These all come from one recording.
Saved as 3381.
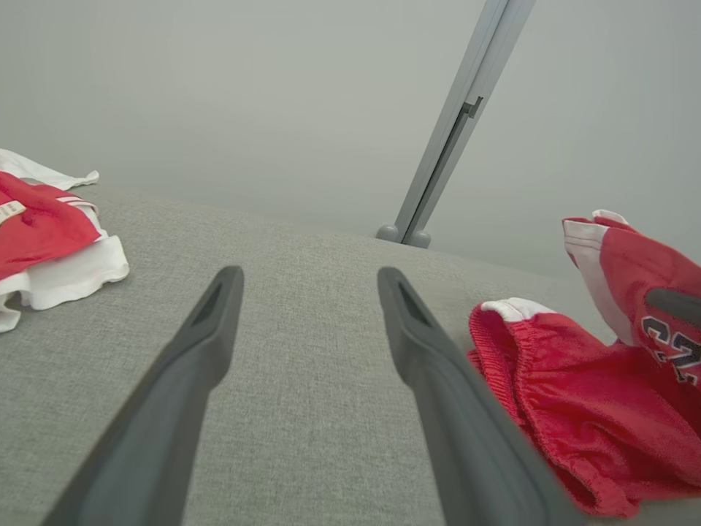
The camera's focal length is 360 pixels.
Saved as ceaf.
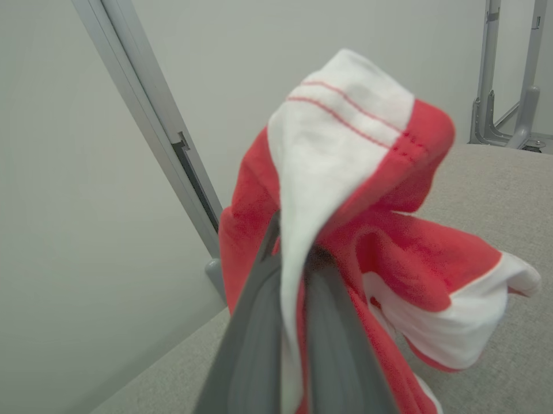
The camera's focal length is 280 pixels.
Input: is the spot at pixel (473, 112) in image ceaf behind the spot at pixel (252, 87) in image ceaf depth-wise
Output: yes
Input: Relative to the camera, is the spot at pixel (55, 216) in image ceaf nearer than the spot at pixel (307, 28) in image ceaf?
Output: yes
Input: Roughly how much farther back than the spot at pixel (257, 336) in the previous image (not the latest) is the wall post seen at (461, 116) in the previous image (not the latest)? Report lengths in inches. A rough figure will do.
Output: by 15 in
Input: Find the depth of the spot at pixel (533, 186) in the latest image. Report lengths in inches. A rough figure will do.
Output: That's 13 in.
